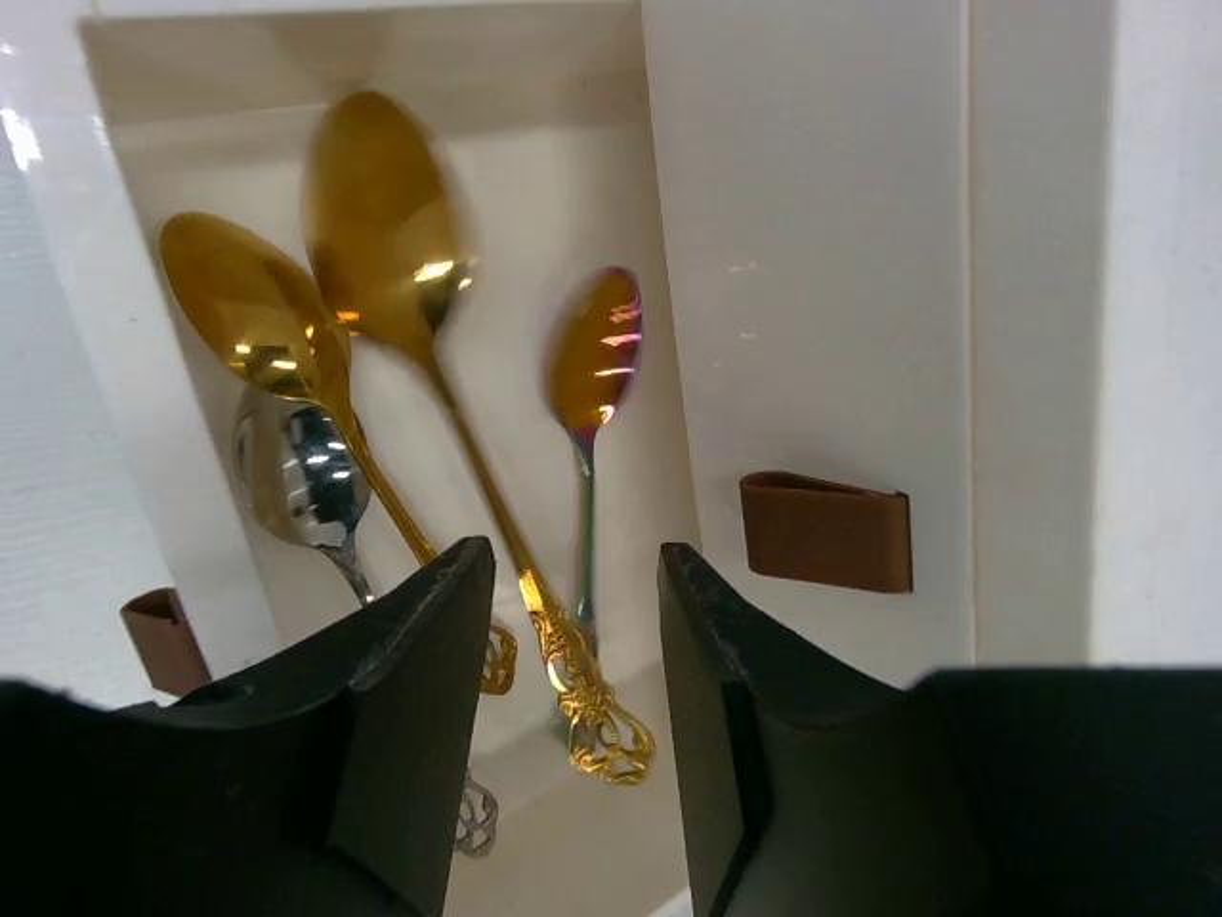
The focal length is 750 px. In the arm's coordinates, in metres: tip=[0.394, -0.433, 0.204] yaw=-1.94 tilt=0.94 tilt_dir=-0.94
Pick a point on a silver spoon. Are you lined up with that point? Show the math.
Silver spoon: pixel (296, 469)
Spot straight below the gripper: (400, 492)
Offset right in the image ≈ -0.035 m
Offset up in the image ≈ 0.012 m
Image right, in the arm's axes = (cos(yaw), sin(yaw)) = (cos(-1.94), sin(-1.94)) = (-0.361, -0.933)
Image up, in the arm's axes = (-sin(yaw), cos(yaw)) = (0.933, -0.361)
Move = offset right × image right + offset up × image up = -0.035 × (-0.361, -0.933) + 0.012 × (0.933, -0.361) = (0.024, 0.028) m
Goal = tip + move = (0.394, -0.433) + (0.024, 0.028) = (0.418, -0.405) m
Length of the move = √(0.024² + 0.028²) = 0.037 m
Lined up (within 0.02 m)? 0.037 ≥ 0.02, so no
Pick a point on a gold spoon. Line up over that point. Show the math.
Gold spoon: pixel (392, 220)
Spot straight below the gripper: (400, 492)
Offset right in the image ≈ -0.006 m
Offset up in the image ≈ 0.076 m
Image right, in the arm's axes = (cos(yaw), sin(yaw)) = (cos(-1.94), sin(-1.94)) = (-0.361, -0.933)
Image up, in the arm's axes = (-sin(yaw), cos(yaw)) = (0.933, -0.361)
Move = offset right × image right + offset up × image up = -0.006 × (-0.361, -0.933) + 0.076 × (0.933, -0.361) = (0.073, -0.022) m
Goal = tip + move = (0.394, -0.433) + (0.073, -0.022) = (0.467, -0.455) m
Length of the move = √(0.073² + (-0.022)²) = 0.076 m
Lined up before moving (within 0.02 m)? 0.076 ≥ 0.02, so no
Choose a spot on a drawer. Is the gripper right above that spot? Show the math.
Drawer: pixel (172, 459)
Spot straight below the gripper: (400, 492)
Offset right in the image ≈ -0.066 m
Offset up in the image ≈ 0.022 m
Image right, in the arm's axes = (cos(yaw), sin(yaw)) = (cos(-1.94), sin(-1.94)) = (-0.361, -0.933)
Image up, in the arm's axes = (-sin(yaw), cos(yaw)) = (0.933, -0.361)
Move = offset right × image right + offset up × image up = -0.066 × (-0.361, -0.933) + 0.022 × (0.933, -0.361) = (0.044, 0.054) m
Goal = tip + move = (0.394, -0.433) + (0.044, 0.054) = (0.438, -0.379) m
Length of the move = √(0.044² + 0.054²) = 0.070 m
Lined up (within 0.02 m)? 0.070 ≥ 0.02, so no
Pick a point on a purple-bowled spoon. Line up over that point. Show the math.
Purple-bowled spoon: pixel (596, 354)
Spot straight below the gripper: (400, 492)
Offset right in the image ≈ 0.060 m
Offset up in the image ≈ 0.041 m
Image right, in the arm's axes = (cos(yaw), sin(yaw)) = (cos(-1.94), sin(-1.94)) = (-0.361, -0.933)
Image up, in the arm's axes = (-sin(yaw), cos(yaw)) = (0.933, -0.361)
Move = offset right × image right + offset up × image up = 0.060 × (-0.361, -0.933) + 0.041 × (0.933, -0.361) = (0.017, -0.071) m
Goal = tip + move = (0.394, -0.433) + (0.017, -0.071) = (0.411, -0.504) m
Length of the move = √(0.017² + (-0.071)²) = 0.073 m
Lined up before moving (within 0.02 m)? 0.073 ≥ 0.02, so no
